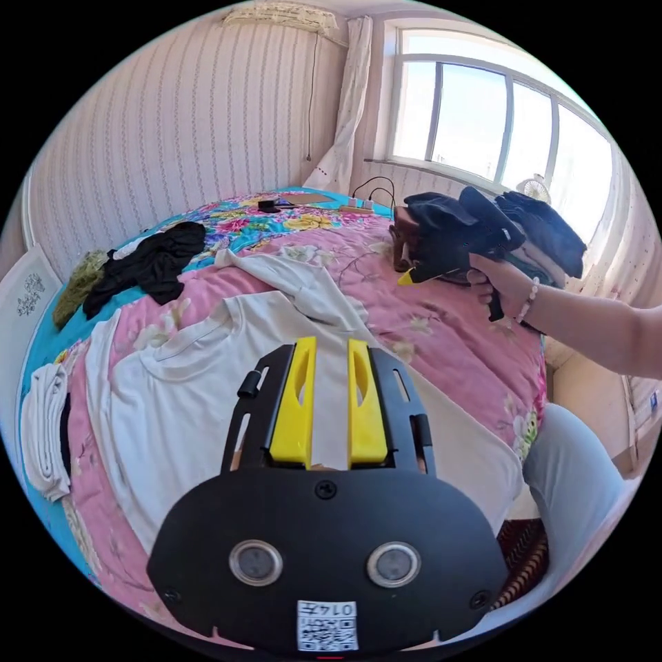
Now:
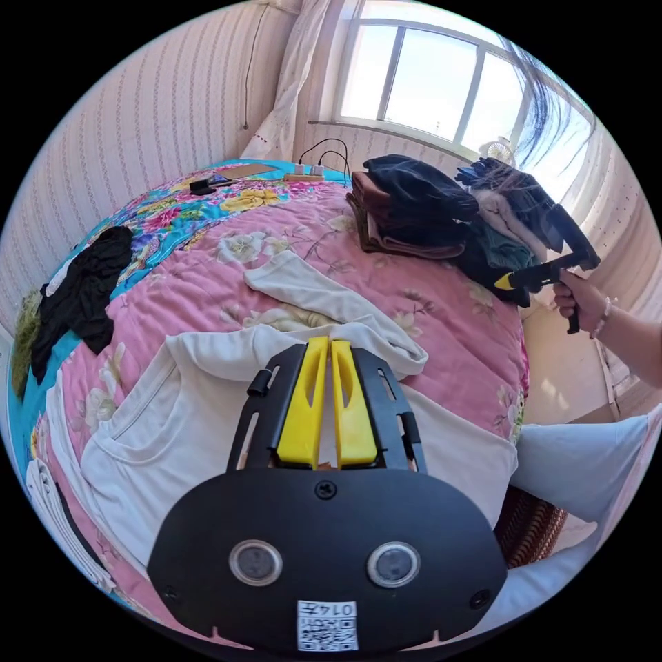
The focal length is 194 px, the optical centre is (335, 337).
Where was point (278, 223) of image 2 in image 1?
[328, 242]
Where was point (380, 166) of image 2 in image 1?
[416, 202]
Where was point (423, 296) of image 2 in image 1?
[440, 307]
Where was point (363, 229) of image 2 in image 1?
[398, 254]
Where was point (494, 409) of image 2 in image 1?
[498, 413]
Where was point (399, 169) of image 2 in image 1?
[430, 204]
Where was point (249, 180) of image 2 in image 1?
[309, 206]
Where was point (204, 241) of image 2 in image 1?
[268, 246]
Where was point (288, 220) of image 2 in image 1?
[337, 241]
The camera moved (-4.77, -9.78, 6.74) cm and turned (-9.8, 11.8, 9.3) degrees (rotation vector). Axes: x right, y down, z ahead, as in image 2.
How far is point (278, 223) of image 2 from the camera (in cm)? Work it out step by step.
In image 1: (328, 242)
Lens distortion: too large to triangulate
Depth by eye ≈ 50.4 cm
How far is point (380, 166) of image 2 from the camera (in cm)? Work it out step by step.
In image 1: (416, 202)
Lens distortion: too large to triangulate
Depth by eye ≈ 48.8 cm
